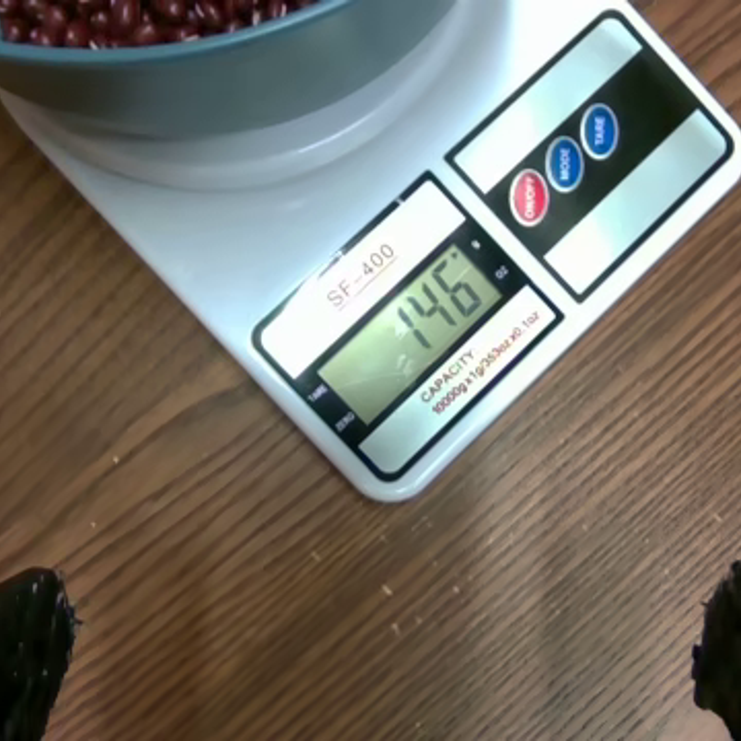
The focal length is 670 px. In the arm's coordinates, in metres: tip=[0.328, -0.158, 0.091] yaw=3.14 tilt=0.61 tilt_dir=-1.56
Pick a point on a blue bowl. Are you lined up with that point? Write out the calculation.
Blue bowl: pixel (241, 81)
Spot straight below the gripper: (396, 542)
Error right in the picture ≈ -0.028 m
Error up in the picture ≈ 0.089 m
Picture right, in the arm's axes = (cos(yaw), sin(yaw)) = (cos(3.14), sin(3.14)) = (-1.000, 0.002)
Picture up, in the arm's axes = (-sin(yaw), cos(yaw)) = (-0.002, -1.000)
Move = error right · picture right + error up · picture up = -0.028 · (-1.000, 0.002) + 0.089 · (-0.002, -1.000) = (0.028, -0.089) m
Target = tip + move = (0.328, -0.158) + (0.028, -0.089) = (0.356, -0.247) m
Distance to move = √(0.028² + (-0.089)²) = 0.093 m
Lined up (within 0.02 m)? 0.093 ≥ 0.02, so no
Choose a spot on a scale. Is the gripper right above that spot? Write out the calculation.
Scale: pixel (398, 239)
Spot straight below the gripper: (396, 542)
Error right in the picture ≈ 0.000 m
Error up in the picture ≈ 0.082 m
Picture right, in the arm's axes = (cos(yaw), sin(yaw)) = (cos(3.14), sin(3.14)) = (-1.000, 0.002)
Picture up, in the arm's axes = (-sin(yaw), cos(yaw)) = (-0.002, -1.000)
Move = error right · picture right + error up · picture up = 0.000 · (-1.000, 0.002) + 0.082 · (-0.002, -1.000) = (0.000, -0.082) m
Target = tip + move = (0.328, -0.158) + (0.000, -0.082) = (0.328, -0.240) m
Distance to move = √(0.000² + (-0.082)²) = 0.082 m
Lined up (within 0.02 m)? 0.082 ≥ 0.02, so no
